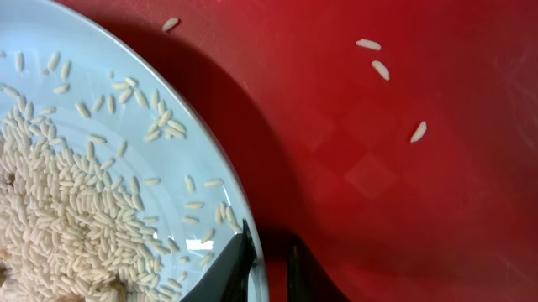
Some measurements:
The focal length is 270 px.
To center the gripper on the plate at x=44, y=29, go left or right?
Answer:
left
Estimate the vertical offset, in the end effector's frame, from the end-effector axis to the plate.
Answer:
2.7 in up
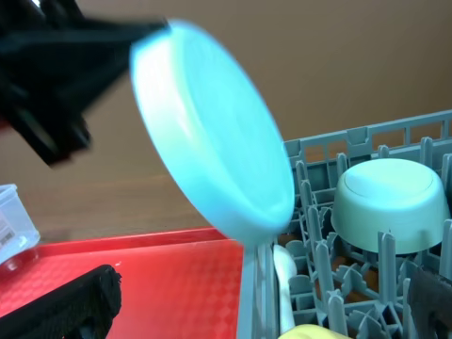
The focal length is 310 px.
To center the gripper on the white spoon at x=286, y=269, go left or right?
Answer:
right
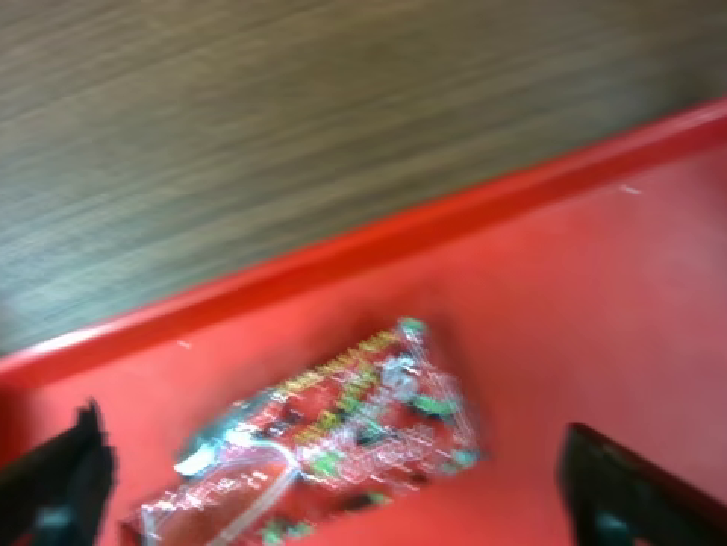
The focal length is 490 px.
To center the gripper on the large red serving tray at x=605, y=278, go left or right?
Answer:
right
